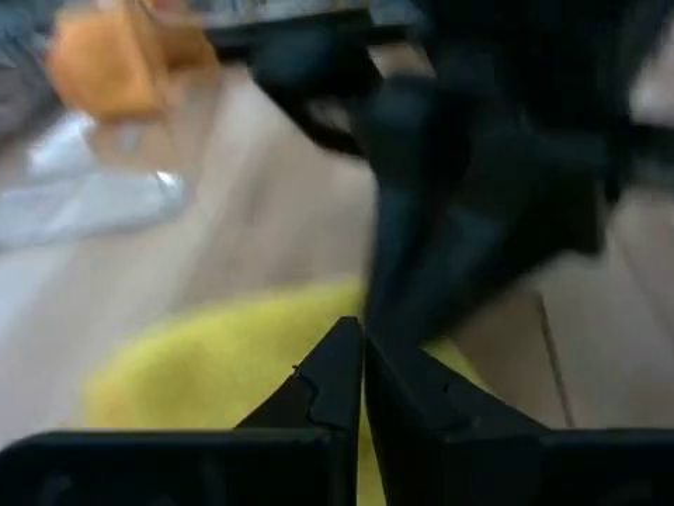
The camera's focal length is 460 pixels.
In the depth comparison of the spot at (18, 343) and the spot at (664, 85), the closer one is the spot at (18, 343).
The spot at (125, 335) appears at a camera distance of 7.2 inches.
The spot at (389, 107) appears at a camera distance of 5.3 inches.
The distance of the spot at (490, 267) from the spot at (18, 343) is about 7.5 inches.
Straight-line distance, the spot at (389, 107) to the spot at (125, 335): 5.4 inches.
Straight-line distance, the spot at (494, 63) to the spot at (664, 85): 8.2 inches.
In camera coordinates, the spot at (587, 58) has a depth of 4.5 inches.
